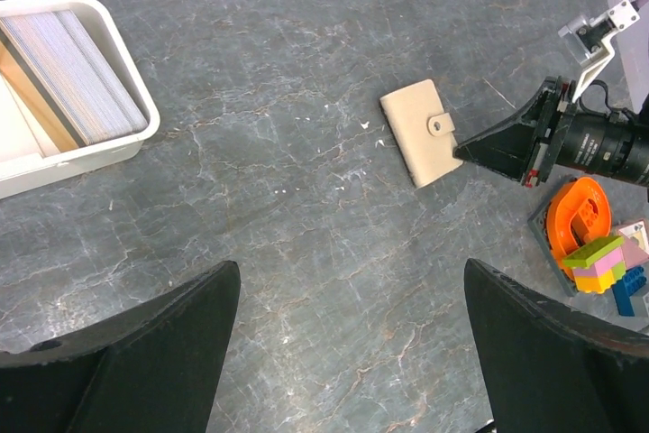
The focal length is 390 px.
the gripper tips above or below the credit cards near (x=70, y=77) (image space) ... Below.
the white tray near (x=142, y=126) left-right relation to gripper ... Left.
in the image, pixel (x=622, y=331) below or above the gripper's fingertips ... Below.
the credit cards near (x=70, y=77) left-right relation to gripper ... Left.
